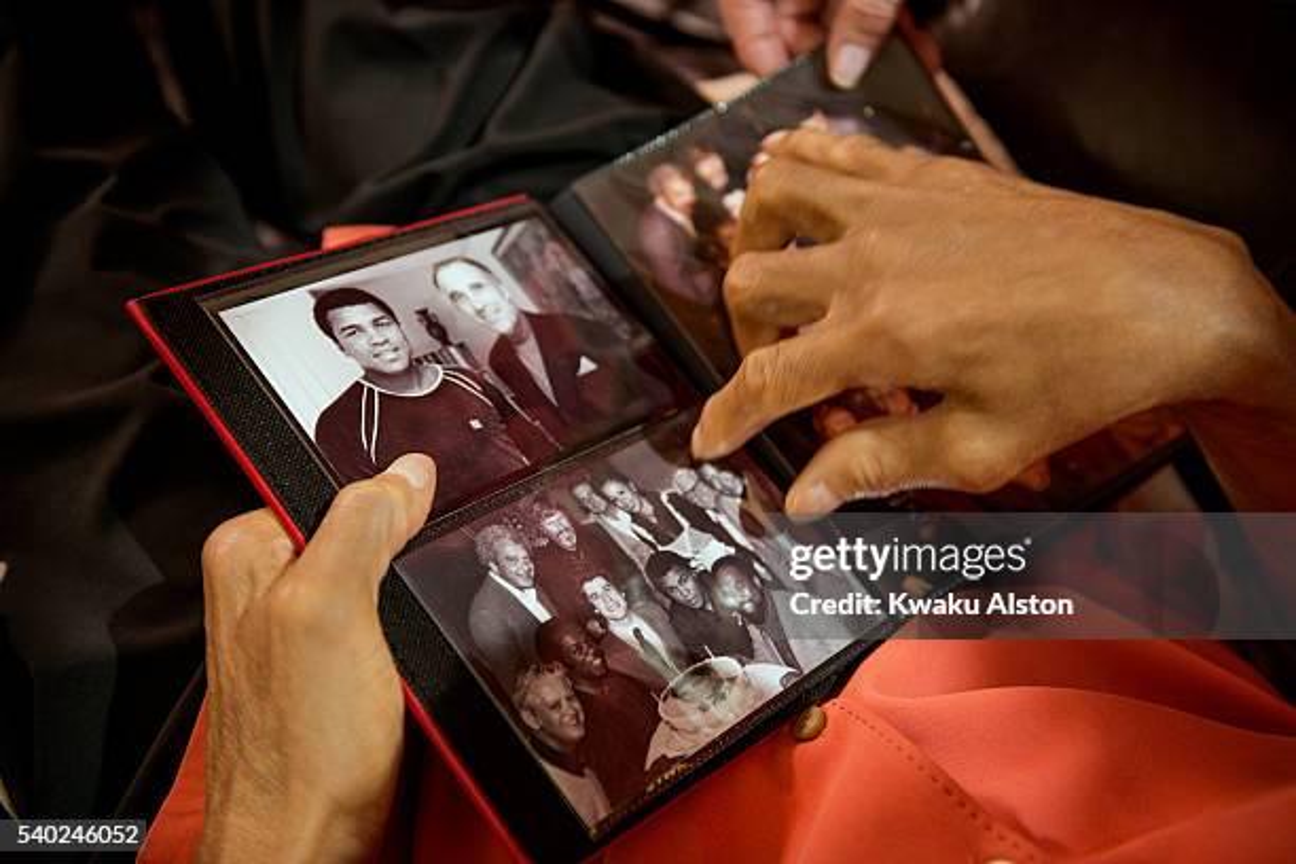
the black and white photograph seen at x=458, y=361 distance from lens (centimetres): 54.5
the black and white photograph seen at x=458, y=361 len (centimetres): 15.3
